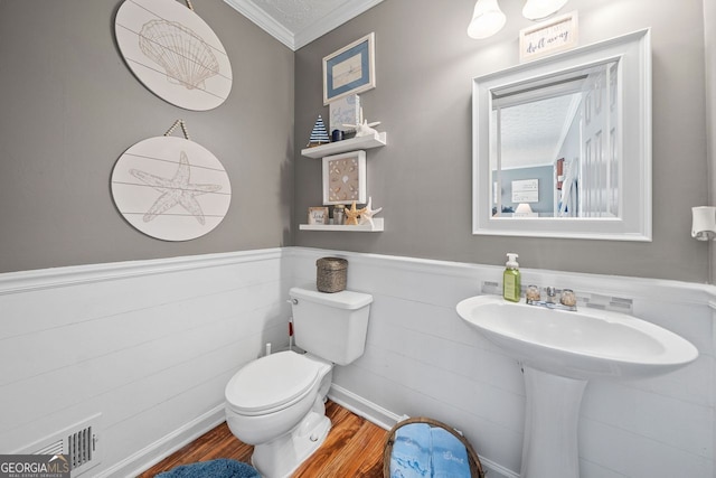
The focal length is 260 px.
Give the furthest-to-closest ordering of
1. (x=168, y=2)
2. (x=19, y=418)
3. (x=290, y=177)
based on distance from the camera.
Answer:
(x=290, y=177)
(x=168, y=2)
(x=19, y=418)

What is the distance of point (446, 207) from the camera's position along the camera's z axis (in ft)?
4.35

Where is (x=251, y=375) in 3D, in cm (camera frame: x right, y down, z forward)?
(-53, 67, 129)

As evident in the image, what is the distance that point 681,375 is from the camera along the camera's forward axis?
0.88 m

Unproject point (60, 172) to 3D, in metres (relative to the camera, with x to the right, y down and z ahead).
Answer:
(-1.20, -0.27, 1.05)

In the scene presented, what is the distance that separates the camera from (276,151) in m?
1.85

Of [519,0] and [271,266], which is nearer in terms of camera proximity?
[519,0]

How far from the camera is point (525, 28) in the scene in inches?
43.7

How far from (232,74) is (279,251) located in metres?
1.14

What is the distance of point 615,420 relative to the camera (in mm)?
979

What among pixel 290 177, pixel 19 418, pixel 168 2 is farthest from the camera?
pixel 290 177

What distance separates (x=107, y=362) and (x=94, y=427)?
10.6 inches

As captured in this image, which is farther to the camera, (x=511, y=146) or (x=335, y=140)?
(x=335, y=140)

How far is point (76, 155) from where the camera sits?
1086mm

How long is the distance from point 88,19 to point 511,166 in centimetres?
193

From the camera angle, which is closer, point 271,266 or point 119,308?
point 119,308

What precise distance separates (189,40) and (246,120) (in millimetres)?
450

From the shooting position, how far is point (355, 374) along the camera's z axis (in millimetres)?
1670

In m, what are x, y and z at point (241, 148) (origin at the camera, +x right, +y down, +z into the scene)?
(-0.74, -0.57, 1.64)

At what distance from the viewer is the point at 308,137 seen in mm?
1885

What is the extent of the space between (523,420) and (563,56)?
5.02 ft

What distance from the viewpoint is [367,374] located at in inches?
63.6

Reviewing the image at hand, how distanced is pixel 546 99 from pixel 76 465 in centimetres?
250
